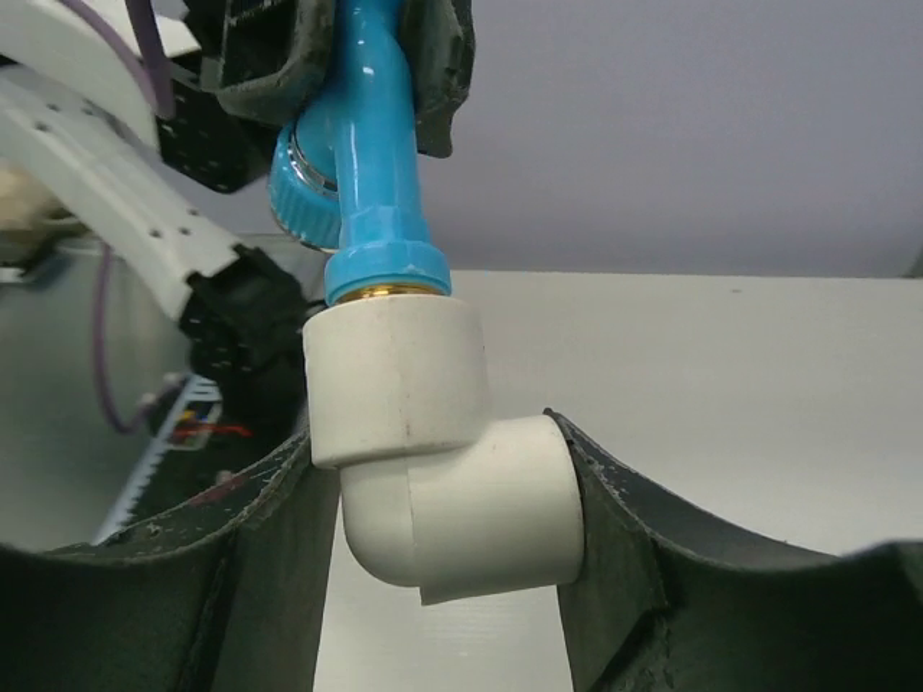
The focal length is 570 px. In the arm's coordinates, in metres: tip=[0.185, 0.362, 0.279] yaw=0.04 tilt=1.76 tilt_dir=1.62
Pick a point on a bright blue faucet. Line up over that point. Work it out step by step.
Bright blue faucet: at (343, 179)
Spot straight below the gripper: (447, 427)
Error right in the picture ≈ -0.024 m
Error up in the picture ≈ 0.018 m
Picture right, in the arm's axes = (cos(yaw), sin(yaw)) = (cos(0.04), sin(0.04)) = (0.999, 0.040)
Picture up, in the arm's axes = (-sin(yaw), cos(yaw)) = (-0.040, 0.999)
Move = error right × picture right + error up × picture up = -0.024 × (0.999, 0.040) + 0.018 × (-0.040, 0.999) = (-0.025, 0.017) m
New position = tip + move = (0.185, 0.362) + (-0.025, 0.017) = (0.160, 0.379) m
Distance to move = √((-0.025)² + 0.017²) = 0.030 m
Lined up before moving (within 0.02 m)? 0.030 ≥ 0.02, so no
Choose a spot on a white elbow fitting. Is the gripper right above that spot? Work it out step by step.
White elbow fitting: at (463, 498)
Spot straight below the gripper: (447, 427)
Error right in the picture ≈ 0.003 m
Error up in the picture ≈ -0.038 m
Picture right, in the arm's axes = (cos(yaw), sin(yaw)) = (cos(0.04), sin(0.04)) = (0.999, 0.040)
Picture up, in the arm's axes = (-sin(yaw), cos(yaw)) = (-0.040, 0.999)
Move = error right × picture right + error up × picture up = 0.003 × (0.999, 0.040) + (-0.038) × (-0.040, 0.999) = (0.005, -0.038) m
New position = tip + move = (0.185, 0.362) + (0.005, -0.038) = (0.190, 0.324) m
Distance to move = √(0.005² + (-0.038)²) = 0.038 m
Lined up (within 0.02 m)? 0.038 ≥ 0.02, so no
